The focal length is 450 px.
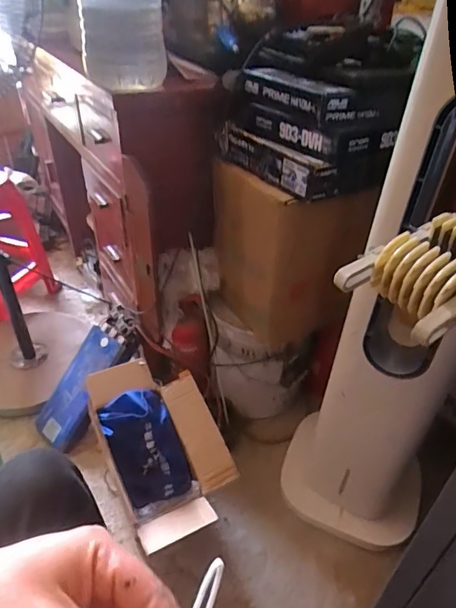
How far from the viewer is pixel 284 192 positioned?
824 millimetres

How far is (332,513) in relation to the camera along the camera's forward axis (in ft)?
3.411

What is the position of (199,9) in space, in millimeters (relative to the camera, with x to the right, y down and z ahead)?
(-65, -664, 1016)

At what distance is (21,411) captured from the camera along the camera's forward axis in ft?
4.147

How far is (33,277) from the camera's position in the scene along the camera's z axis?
1.590 meters

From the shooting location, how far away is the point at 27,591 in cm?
20.3

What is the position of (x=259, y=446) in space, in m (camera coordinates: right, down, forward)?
(0.083, 0.380, 1.203)

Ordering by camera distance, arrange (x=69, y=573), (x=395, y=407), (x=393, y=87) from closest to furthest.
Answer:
(x=69, y=573)
(x=393, y=87)
(x=395, y=407)

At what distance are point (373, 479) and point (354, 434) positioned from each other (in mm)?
129

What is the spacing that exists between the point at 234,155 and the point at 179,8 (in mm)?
405

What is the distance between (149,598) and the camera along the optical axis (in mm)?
220

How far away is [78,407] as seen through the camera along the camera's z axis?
1.192 metres

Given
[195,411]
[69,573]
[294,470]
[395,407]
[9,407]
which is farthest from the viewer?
[9,407]

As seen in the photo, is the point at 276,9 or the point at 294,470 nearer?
the point at 276,9

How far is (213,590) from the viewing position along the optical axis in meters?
0.206

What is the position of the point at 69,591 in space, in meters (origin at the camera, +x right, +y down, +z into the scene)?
(-0.074, 0.134, 0.209)

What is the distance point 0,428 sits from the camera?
4.050 ft

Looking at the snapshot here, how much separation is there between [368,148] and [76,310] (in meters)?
1.220

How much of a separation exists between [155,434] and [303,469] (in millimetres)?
414

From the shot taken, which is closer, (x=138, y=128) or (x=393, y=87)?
(x=393, y=87)

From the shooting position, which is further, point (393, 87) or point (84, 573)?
point (393, 87)

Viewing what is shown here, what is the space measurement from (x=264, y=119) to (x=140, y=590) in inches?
31.63

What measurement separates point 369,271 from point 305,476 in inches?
31.81
